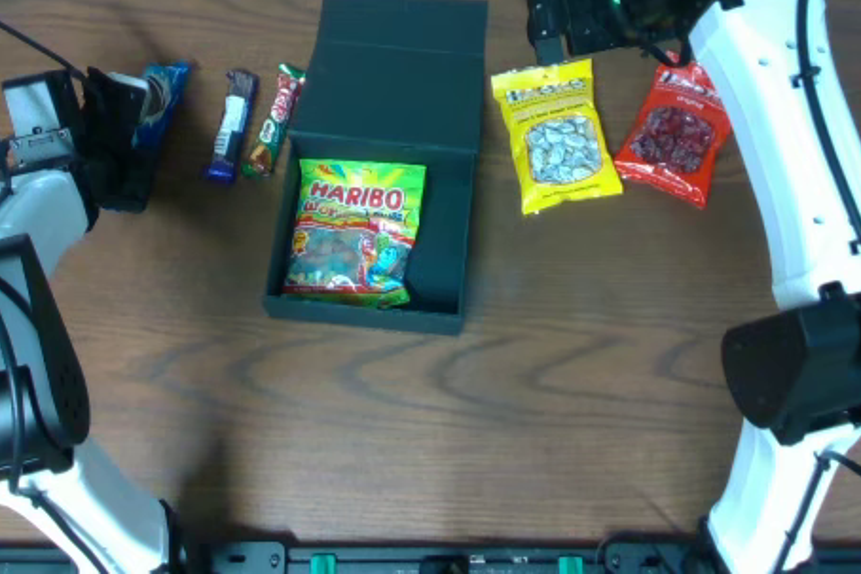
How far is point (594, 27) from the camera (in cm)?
67.1
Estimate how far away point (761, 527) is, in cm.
61.5
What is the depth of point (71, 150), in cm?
73.3
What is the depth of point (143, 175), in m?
0.862
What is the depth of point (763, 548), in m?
0.634
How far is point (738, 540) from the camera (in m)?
0.650
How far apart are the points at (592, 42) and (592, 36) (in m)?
0.004
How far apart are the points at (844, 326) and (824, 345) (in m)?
0.015
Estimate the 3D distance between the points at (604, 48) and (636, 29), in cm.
4.0
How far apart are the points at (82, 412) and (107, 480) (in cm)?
11.1
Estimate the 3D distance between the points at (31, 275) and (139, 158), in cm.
38.7
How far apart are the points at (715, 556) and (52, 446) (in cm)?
50.5
